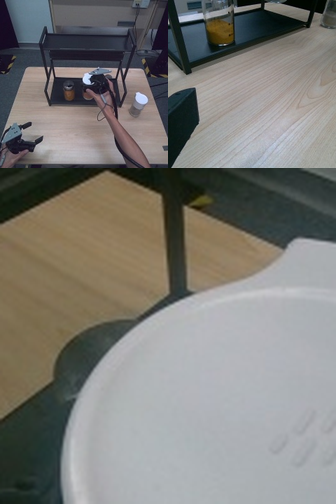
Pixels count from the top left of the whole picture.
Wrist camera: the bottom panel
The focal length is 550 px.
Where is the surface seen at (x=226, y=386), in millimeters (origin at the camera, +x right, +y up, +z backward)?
(9, -7, -79)

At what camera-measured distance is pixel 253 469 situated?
0.225 feet

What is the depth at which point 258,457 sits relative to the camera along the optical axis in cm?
7.0

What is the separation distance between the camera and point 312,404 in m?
0.075

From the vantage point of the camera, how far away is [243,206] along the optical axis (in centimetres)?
179.4

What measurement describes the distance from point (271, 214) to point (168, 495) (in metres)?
1.765

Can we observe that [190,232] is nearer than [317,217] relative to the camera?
Yes

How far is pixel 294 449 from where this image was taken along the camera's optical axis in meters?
0.070

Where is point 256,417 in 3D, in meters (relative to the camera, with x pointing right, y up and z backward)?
(0.012, -0.011, -0.075)

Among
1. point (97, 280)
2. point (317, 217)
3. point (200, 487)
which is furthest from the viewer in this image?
point (317, 217)

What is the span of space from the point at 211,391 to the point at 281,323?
17 mm

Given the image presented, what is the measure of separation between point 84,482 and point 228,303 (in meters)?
0.038

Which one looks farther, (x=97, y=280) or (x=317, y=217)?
(x=317, y=217)

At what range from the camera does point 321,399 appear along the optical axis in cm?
7.6

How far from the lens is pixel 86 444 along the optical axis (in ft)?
0.241

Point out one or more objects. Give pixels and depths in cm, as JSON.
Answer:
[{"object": "white-lidded jar", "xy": [312, 487], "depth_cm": 6.6}]

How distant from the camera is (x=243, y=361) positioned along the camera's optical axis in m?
0.082
